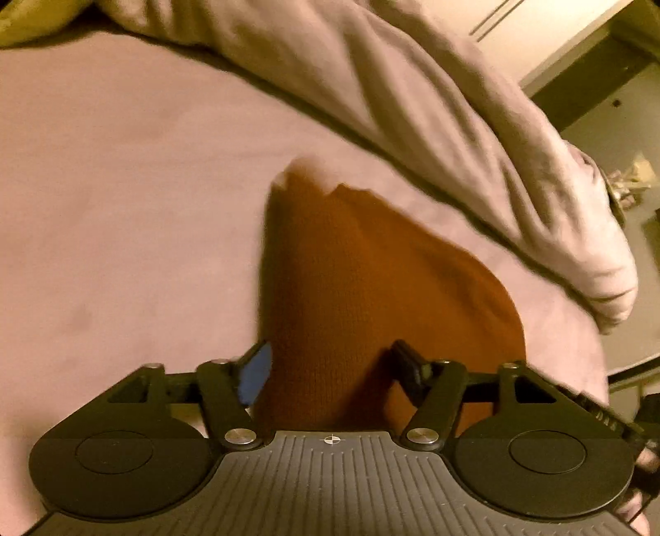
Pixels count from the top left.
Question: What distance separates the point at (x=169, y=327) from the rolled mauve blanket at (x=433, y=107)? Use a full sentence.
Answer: Between the point at (x=169, y=327) and the rolled mauve blanket at (x=433, y=107), the distance is 12.4 inches.

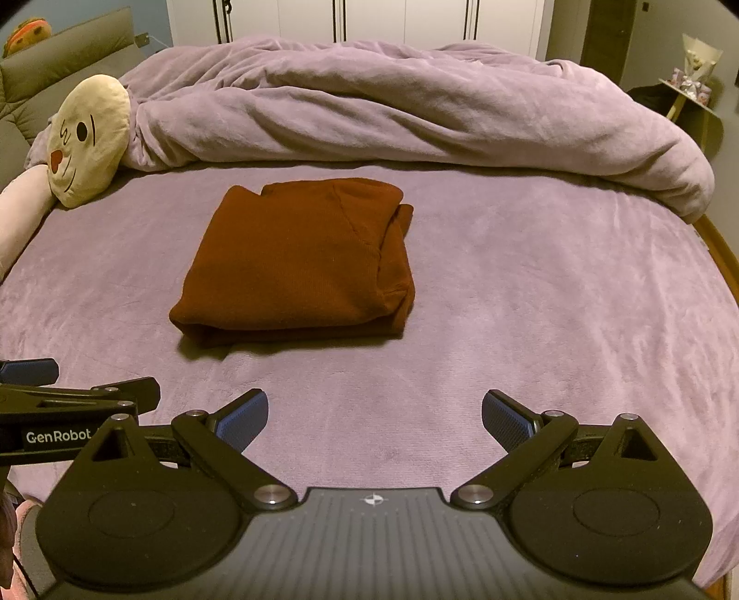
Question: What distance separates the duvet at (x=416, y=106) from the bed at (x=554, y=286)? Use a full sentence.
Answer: Between the duvet at (x=416, y=106) and the bed at (x=554, y=286), the distance is 13.6 inches.

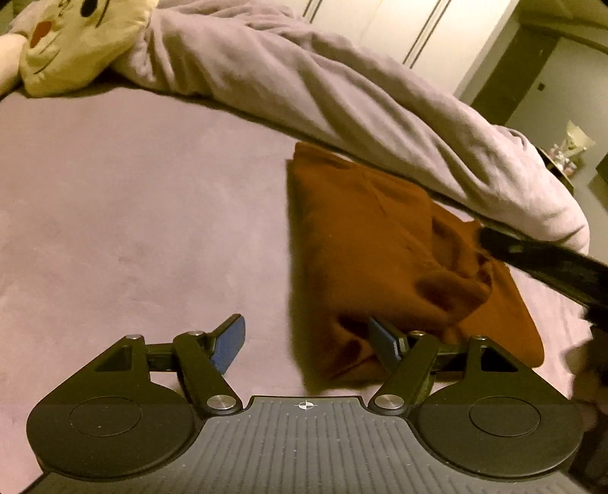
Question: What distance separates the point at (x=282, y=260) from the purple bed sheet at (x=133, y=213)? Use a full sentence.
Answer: Between the point at (x=282, y=260) and the purple bed sheet at (x=133, y=213), the distance is 5.7 inches.

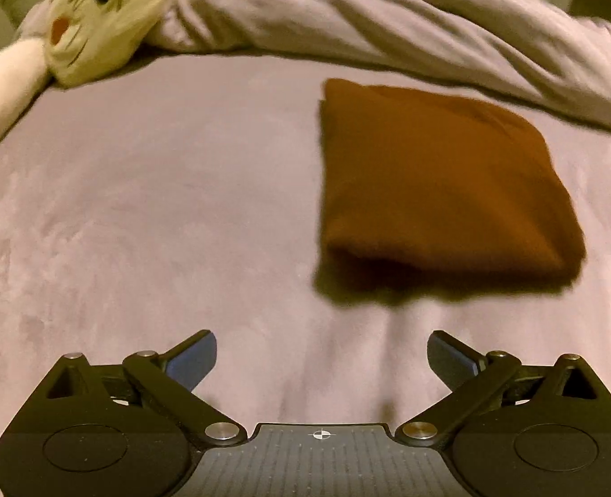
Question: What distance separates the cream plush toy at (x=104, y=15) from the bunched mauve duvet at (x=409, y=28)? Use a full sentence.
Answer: Between the cream plush toy at (x=104, y=15) and the bunched mauve duvet at (x=409, y=28), the distance is 17.2 inches.

